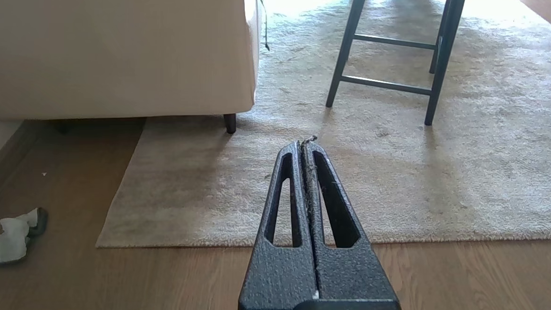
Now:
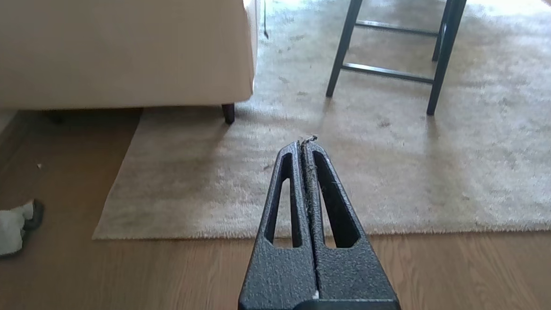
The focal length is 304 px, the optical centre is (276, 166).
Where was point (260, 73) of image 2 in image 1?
[261, 84]
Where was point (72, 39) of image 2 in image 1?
[80, 52]
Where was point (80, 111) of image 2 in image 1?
[85, 121]
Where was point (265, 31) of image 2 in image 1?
[266, 43]
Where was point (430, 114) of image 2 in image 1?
[428, 125]
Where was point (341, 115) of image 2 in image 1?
[341, 125]
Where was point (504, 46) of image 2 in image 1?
[500, 58]
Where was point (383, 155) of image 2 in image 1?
[382, 164]
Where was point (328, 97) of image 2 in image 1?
[328, 108]
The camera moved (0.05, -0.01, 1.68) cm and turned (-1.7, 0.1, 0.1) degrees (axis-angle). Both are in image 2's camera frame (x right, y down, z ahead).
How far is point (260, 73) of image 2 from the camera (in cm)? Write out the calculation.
In image 1: (261, 84)
Lens distortion: small
Without the rotation = (261, 84) rotated by (1.7, -0.1, -0.1) degrees = (260, 74)
Disparity in y = 74 - 73 = 1 px, too small to triangulate
Depth by eye ≈ 125.0 cm
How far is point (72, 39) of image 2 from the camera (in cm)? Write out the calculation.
In image 1: (80, 52)
Lens distortion: small
Without the rotation = (80, 52) rotated by (1.7, -0.1, -0.1) degrees = (77, 42)
Disparity in x = 77 - 72 = 5 px, too small to triangulate
Depth by eye ≈ 77.2 cm
